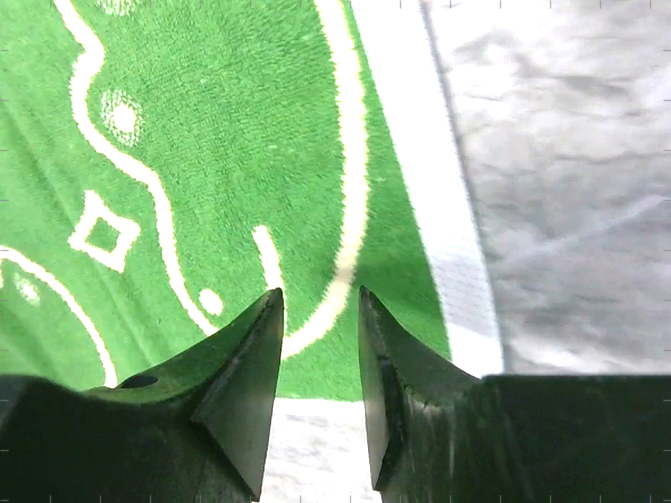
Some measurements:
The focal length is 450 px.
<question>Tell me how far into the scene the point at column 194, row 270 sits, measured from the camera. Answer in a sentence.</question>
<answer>It's about 19.0 cm away.</answer>
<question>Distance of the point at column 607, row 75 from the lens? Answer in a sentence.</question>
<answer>It's 10.9 cm away.</answer>
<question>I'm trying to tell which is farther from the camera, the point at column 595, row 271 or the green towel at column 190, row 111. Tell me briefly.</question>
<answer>Looks like the green towel at column 190, row 111.</answer>
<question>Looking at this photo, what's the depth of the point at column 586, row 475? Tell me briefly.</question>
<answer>3.0 cm.</answer>
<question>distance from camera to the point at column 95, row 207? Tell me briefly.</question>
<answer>Roughly 19.1 cm from the viewpoint.</answer>
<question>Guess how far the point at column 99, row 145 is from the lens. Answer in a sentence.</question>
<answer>The depth is 17.7 cm.</answer>
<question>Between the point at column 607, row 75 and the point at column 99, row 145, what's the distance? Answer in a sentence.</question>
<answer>That's roughly 17.5 cm.</answer>
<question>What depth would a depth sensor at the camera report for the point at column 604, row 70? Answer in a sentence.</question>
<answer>Its depth is about 10.9 cm.</answer>
